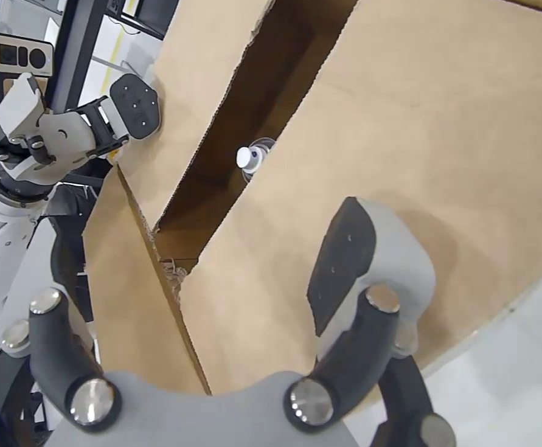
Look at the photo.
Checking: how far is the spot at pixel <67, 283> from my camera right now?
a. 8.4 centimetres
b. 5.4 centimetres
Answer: a
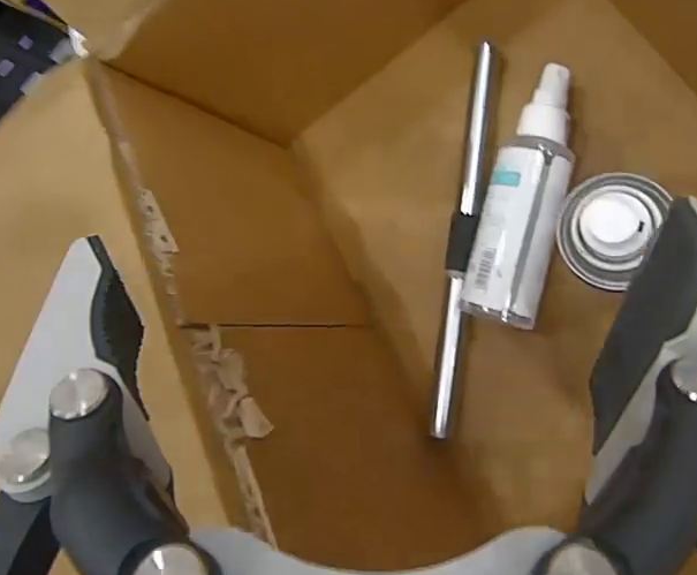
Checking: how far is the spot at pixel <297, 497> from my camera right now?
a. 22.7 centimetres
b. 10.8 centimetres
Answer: a
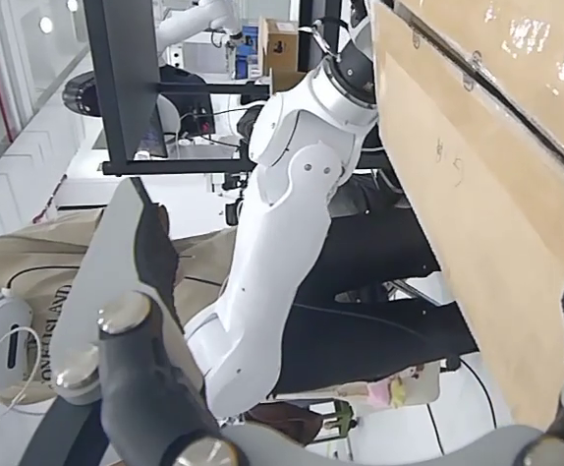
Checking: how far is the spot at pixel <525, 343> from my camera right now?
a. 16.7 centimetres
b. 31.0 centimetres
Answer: a
